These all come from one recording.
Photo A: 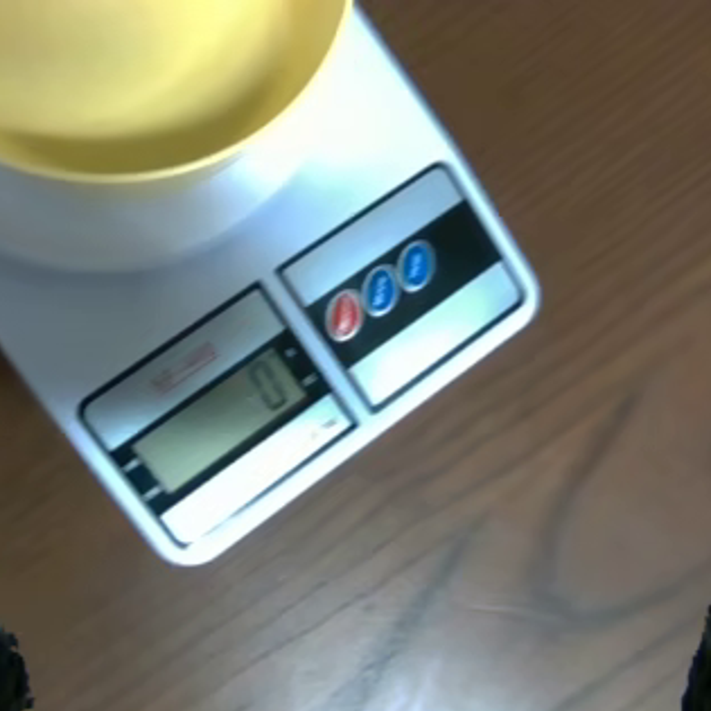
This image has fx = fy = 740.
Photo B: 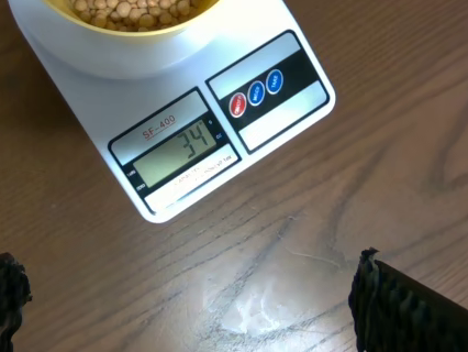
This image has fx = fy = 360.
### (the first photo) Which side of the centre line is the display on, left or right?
left

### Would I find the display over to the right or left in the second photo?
left

